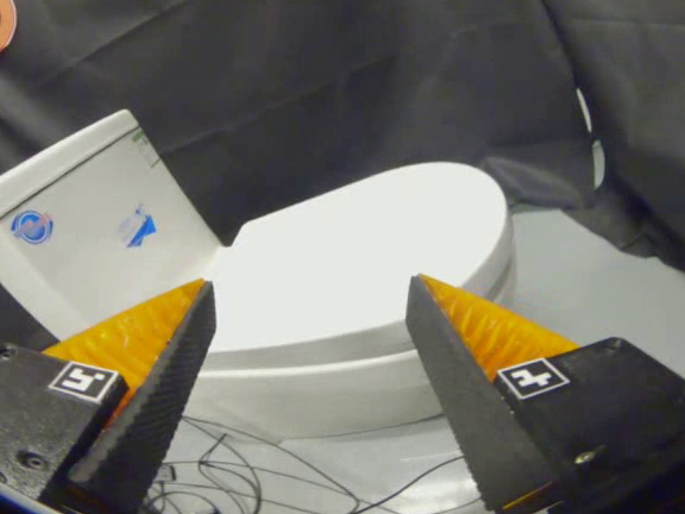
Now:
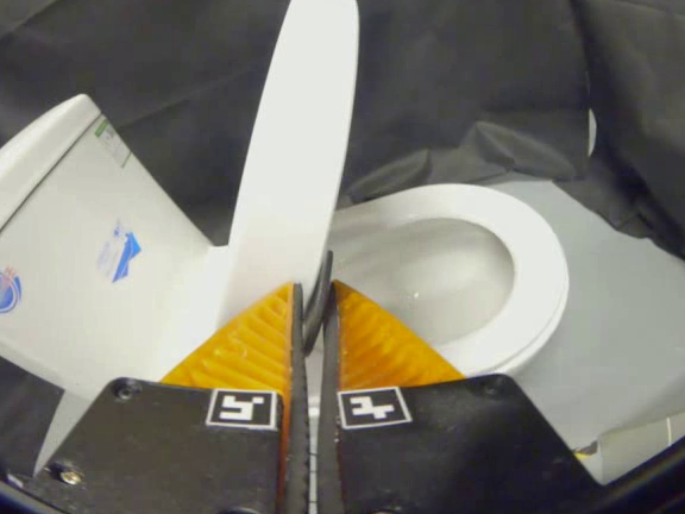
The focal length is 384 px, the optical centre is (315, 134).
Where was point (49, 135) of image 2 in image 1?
[90, 134]
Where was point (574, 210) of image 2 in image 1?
[582, 235]
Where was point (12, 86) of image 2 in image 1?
[70, 112]
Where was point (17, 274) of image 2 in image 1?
[52, 219]
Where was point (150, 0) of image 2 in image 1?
[189, 45]
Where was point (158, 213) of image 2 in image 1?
[178, 210]
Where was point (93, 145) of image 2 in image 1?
[128, 148]
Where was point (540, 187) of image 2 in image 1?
[548, 216]
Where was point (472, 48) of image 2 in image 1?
[475, 83]
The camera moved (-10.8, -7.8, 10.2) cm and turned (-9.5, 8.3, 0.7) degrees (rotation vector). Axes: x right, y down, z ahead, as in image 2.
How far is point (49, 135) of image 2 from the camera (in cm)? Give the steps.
Same point in image 1: (90, 134)
Lens distortion: too large to triangulate
Depth ≈ 35.0 cm
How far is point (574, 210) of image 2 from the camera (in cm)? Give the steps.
Same point in image 1: (582, 235)
Lens distortion: too large to triangulate
Depth ≈ 85.3 cm
